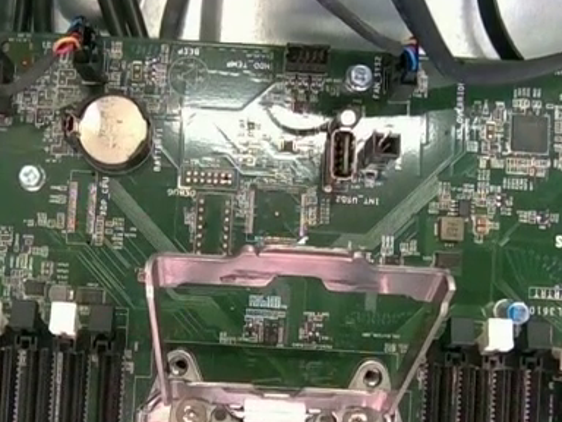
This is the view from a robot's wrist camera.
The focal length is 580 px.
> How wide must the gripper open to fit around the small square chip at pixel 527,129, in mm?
roughly 11 mm
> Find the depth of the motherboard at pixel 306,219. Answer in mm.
Close to 170 mm.
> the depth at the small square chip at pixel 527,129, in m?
Close to 0.171 m.
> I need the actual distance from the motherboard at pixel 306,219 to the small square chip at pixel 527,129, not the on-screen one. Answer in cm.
About 7.1 cm, straight-line.
